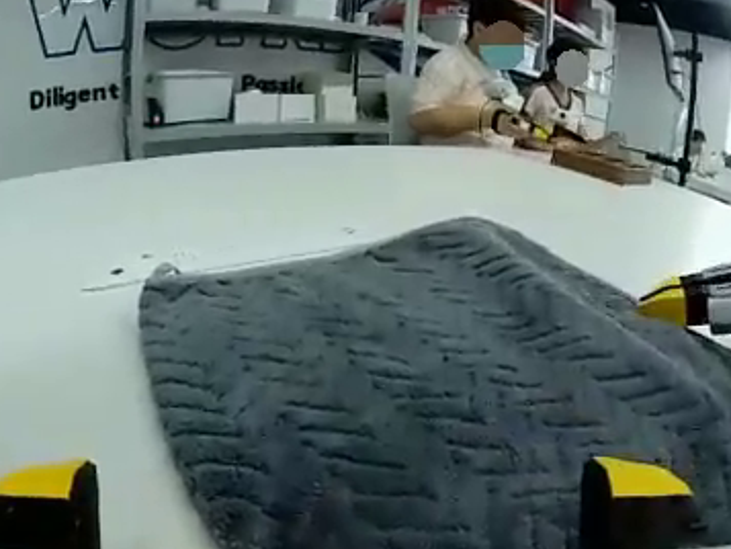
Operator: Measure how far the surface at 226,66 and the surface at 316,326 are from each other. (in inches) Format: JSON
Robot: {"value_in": 100.9}
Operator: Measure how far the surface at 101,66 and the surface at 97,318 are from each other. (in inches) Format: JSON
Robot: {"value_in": 93.8}
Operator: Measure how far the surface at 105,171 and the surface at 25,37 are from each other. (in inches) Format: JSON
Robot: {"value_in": 74.1}
